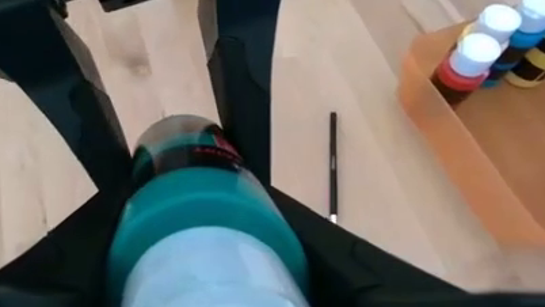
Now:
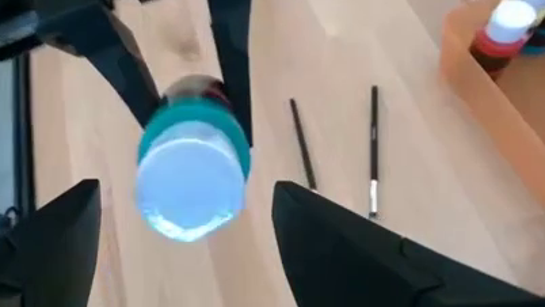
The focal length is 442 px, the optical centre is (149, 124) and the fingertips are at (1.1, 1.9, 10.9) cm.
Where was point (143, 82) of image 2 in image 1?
[105, 124]
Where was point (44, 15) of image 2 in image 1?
out of view
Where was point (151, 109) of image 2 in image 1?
[120, 175]
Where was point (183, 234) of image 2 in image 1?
out of view
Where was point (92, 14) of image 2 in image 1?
[32, 19]
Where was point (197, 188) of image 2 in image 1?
out of view
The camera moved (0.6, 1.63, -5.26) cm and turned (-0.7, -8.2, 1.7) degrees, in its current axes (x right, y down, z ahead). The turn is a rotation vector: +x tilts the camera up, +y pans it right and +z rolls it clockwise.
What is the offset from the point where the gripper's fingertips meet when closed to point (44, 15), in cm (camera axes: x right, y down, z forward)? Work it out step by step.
Same point in image 1: out of view, so can't triangulate
Estimated depth ≈ 16.6 cm
Right of the camera = (x - centre x) × depth / focal length = (44 - 149) × 16.6 / 442 = -3.9 cm
Down from the camera = (y - centre y) × depth / focal length = (15 - 124) × 16.6 / 442 = -4.1 cm
Offset = (right, down, depth) - fingertips = (-3.9, -4.1, 16.6) - (1.1, 1.9, 10.9) = (-5.0, -6.0, 5.7) cm
Between the fingers? no
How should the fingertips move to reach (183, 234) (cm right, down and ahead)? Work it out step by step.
Same point in image 1: out of view, so can't triangulate
Estimated depth ≈ 10.9 cm
Right of the camera = (x - centre x) × depth / focal length = (183 - 149) × 10.9 / 442 = 0.8 cm
Down from the camera = (y - centre y) × depth / focal length = (234 - 124) × 10.9 / 442 = 2.7 cm
Offset = (right, down, depth) - fingertips = (0.8, 2.7, 10.9) - (1.1, 1.9, 10.9) = (-0.3, 0.8, 0.0) cm
Between the fingers? yes
